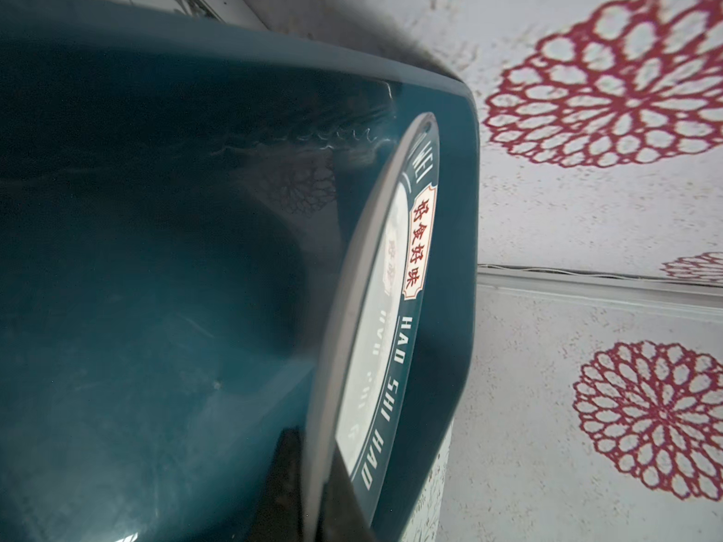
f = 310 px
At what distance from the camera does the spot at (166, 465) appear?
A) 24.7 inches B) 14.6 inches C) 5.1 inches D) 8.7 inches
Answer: C)
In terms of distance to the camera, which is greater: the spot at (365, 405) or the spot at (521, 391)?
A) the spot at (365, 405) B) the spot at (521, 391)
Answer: B)
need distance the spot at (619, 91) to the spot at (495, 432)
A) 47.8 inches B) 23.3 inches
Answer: B)
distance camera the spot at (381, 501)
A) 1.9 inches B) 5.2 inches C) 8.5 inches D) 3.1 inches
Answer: C)
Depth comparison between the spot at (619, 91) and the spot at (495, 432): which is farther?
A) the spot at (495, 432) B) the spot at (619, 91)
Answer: A)
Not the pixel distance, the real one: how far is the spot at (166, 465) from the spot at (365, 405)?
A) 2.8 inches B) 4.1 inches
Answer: B)
